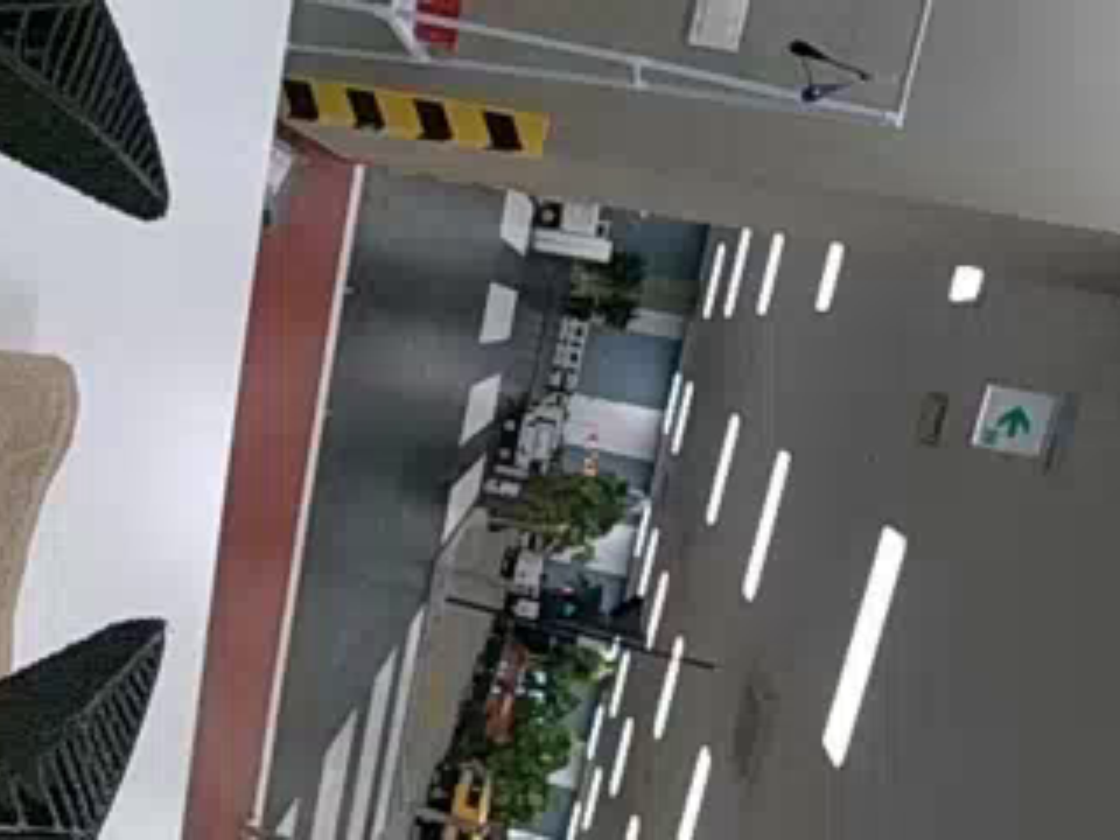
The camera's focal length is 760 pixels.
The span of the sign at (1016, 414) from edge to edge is 0.25 metres.
